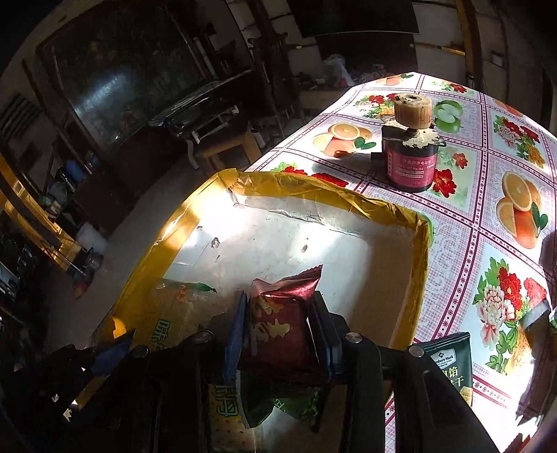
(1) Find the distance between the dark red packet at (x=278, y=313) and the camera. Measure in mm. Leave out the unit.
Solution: 103
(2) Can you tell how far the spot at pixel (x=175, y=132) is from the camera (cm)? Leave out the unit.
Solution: 118.5
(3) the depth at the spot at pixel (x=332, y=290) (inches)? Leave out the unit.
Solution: 5.8
